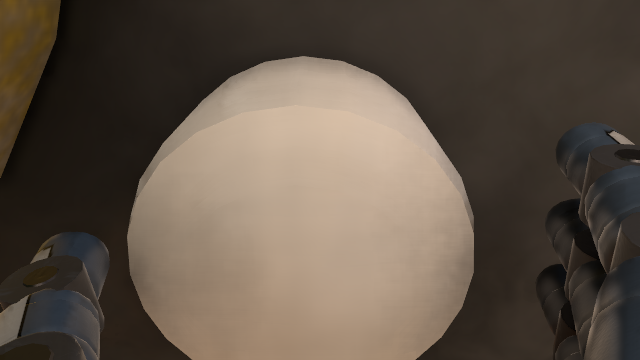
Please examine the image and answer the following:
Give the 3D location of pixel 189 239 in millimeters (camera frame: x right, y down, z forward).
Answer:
(-33, 15, 113)

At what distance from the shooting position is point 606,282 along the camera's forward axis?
0.221ft

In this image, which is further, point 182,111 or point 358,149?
point 182,111

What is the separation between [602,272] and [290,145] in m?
0.076

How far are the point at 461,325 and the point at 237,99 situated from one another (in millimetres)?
160

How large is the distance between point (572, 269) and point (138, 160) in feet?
0.501

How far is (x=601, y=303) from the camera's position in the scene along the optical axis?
6.4cm

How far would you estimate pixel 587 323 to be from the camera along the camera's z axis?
0.090m

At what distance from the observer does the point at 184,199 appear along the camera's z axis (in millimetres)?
110

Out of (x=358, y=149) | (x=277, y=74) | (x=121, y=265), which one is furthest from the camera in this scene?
(x=121, y=265)

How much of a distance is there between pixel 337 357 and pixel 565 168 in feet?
0.269

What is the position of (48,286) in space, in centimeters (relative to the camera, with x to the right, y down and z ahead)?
(-6.6, 2.6, 10.8)

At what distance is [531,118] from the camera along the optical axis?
0.168 metres

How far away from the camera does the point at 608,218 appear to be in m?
0.083

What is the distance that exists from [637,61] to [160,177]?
0.545ft

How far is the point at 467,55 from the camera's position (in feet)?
0.518

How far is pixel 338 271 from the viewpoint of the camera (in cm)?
11.7

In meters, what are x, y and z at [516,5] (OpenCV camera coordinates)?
(0.067, -0.059, 0.151)

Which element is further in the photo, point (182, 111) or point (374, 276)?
point (182, 111)

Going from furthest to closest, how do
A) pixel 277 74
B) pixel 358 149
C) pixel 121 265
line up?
pixel 121 265
pixel 277 74
pixel 358 149

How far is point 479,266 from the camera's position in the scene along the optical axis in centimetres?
19.7

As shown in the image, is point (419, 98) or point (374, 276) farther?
point (419, 98)

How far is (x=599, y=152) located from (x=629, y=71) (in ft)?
0.276
